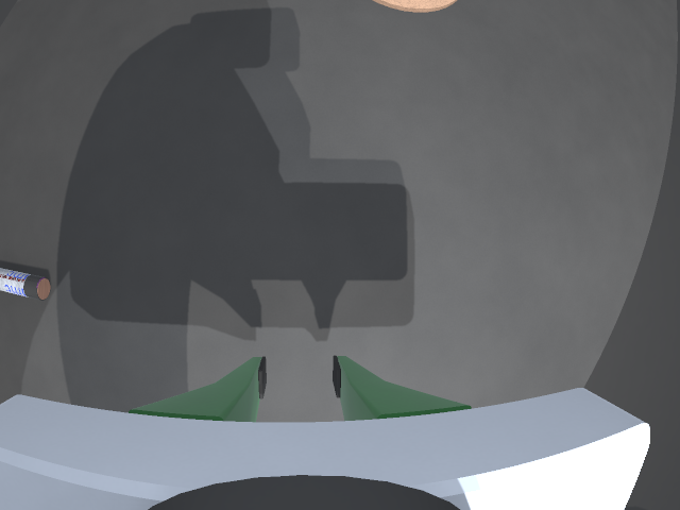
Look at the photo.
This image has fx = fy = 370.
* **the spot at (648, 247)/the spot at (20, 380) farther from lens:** The spot at (648, 247).
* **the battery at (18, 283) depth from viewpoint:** 0.162m.
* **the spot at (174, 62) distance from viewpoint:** 0.179m.
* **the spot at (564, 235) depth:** 0.202m.
